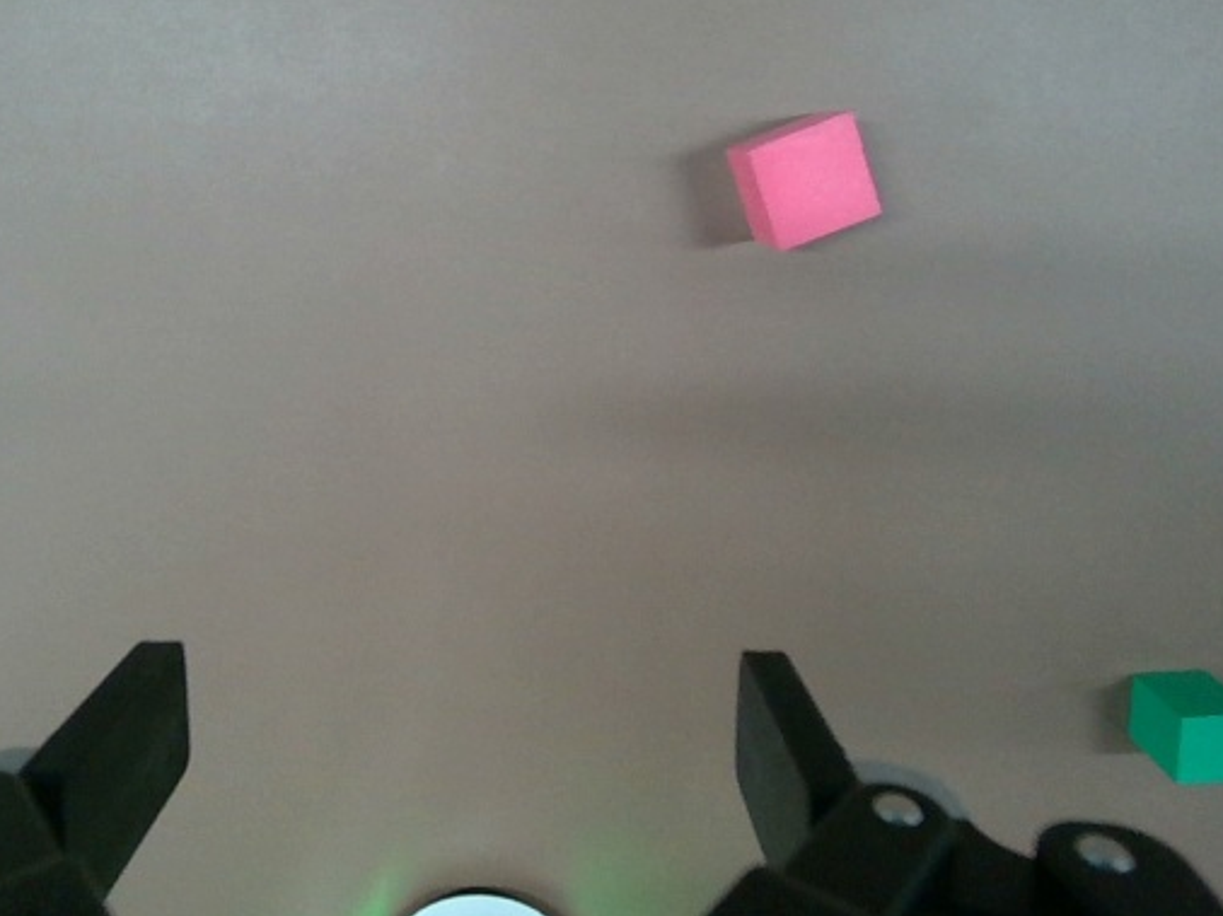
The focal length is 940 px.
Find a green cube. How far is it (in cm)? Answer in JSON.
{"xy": [1187, 723], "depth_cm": 59.4}
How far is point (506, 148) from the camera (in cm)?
56.6
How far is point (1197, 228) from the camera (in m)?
0.57
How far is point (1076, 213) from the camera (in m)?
0.57
